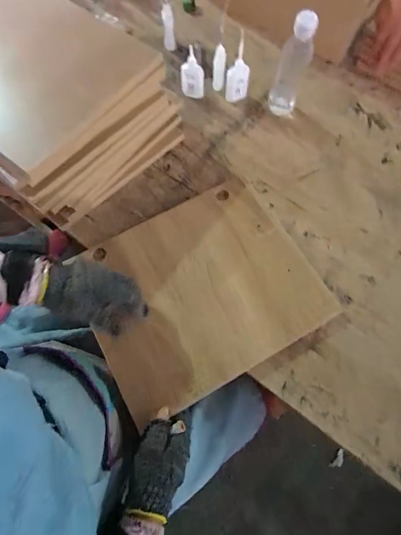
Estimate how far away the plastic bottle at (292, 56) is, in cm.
57.1
